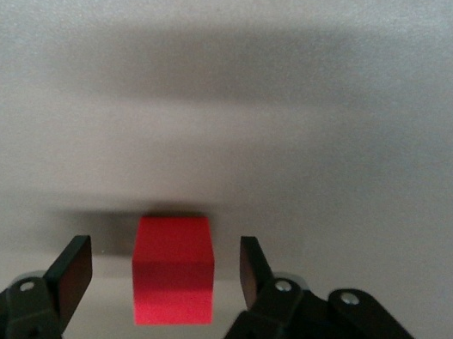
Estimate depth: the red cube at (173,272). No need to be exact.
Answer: Its depth is about 13cm.
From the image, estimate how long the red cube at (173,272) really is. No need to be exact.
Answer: Probably 5cm.
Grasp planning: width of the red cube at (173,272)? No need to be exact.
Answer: 3cm wide.
